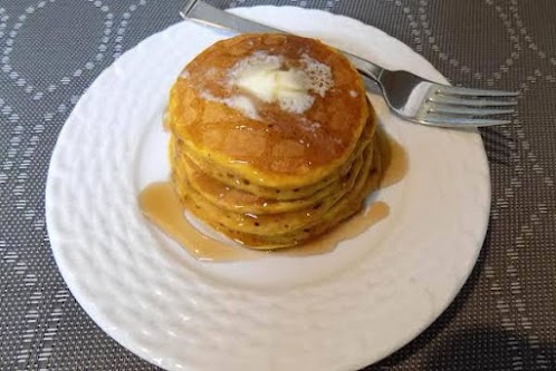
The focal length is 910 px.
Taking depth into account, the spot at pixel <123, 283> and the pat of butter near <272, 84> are 13 centimeters apart.
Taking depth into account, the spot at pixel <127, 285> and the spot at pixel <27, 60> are 21 centimeters apart.
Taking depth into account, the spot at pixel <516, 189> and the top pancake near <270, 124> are 16 centimeters apart.
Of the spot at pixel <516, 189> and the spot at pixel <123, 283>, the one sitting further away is the spot at pixel <516, 189>.
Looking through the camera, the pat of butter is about 48 centimeters away.
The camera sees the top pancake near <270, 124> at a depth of 47 centimeters.
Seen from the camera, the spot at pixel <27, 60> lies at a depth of 60 centimeters.
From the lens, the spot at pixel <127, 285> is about 46 centimeters away.
